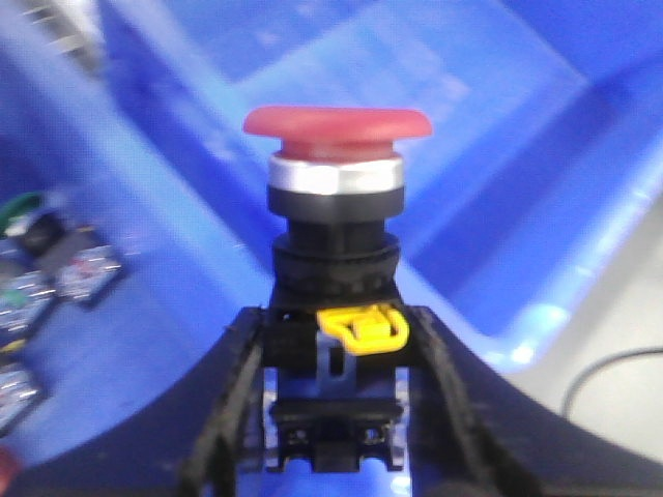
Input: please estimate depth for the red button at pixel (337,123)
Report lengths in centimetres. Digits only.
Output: 9.5
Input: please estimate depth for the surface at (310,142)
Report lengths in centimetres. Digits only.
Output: 10.0
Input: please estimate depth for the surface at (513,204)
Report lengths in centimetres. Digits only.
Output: 48.0
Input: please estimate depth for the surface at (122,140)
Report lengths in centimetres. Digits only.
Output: 21.9
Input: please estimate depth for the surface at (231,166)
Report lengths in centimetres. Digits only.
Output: 25.1
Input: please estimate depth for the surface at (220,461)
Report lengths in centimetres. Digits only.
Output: 7.6
